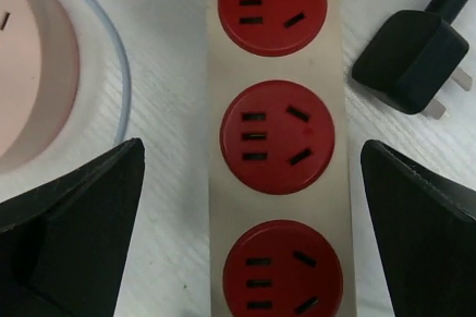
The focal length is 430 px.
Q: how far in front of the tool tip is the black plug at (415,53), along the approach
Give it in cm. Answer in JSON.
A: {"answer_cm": 2.6}
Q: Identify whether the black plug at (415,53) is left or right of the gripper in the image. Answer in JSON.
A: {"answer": "right"}
